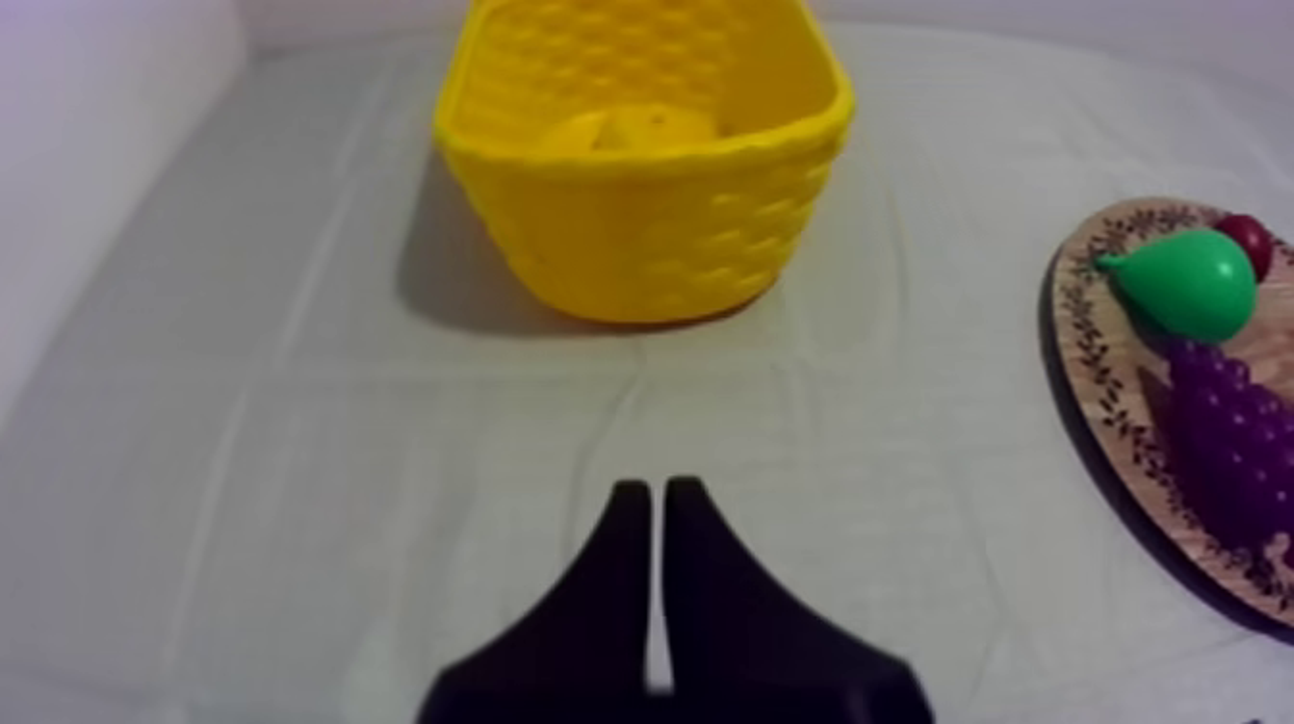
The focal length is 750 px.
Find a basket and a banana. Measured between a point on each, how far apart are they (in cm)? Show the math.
Basket: at (655, 241), depth ≈ 31.9 cm
Banana: at (628, 129), depth ≈ 47.9 cm
Offset across the image ≈ 10.5 cm
Depth offset = 47.9 − 31.9 = 16.0 cm
Total distance = √(offset across the image² + depth offset²) = √(10.5² + 16.0²) = 19.1 cm
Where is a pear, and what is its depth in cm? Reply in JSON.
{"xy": [1194, 282], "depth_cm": 32.7}
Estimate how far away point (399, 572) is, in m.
0.295
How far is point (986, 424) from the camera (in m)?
0.333
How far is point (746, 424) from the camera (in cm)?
34.0
